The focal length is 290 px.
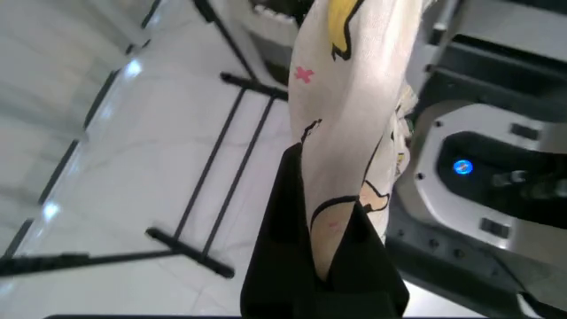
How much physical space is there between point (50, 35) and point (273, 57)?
934 millimetres

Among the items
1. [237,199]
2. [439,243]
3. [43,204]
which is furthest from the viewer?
[43,204]

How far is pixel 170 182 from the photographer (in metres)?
1.19

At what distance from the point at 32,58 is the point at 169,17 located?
61.3 cm

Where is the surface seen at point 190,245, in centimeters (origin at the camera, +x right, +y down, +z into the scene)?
(-35.3, 32.9, 110.4)

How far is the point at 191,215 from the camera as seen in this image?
44.78 inches

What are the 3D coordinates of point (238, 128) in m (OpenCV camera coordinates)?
(-0.177, -0.132, 1.187)

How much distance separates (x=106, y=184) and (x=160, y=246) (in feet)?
1.33

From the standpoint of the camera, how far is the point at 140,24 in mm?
1406

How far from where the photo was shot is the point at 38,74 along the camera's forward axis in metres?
1.16

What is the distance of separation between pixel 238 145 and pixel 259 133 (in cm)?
9.7

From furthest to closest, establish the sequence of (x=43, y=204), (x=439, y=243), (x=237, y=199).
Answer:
(x=43, y=204) → (x=237, y=199) → (x=439, y=243)

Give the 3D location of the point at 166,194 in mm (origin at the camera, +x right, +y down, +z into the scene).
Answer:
(-479, 143, 1187)

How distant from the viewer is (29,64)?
1.12 m

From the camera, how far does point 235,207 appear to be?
1.10 meters

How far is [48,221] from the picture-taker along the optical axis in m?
1.29

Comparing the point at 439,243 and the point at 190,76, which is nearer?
the point at 439,243

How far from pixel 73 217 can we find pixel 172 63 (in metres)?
0.83

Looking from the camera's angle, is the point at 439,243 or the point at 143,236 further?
the point at 143,236

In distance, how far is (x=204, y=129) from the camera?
4.007ft

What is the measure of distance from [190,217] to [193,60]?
71.8 cm

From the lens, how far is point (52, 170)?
4.270 feet
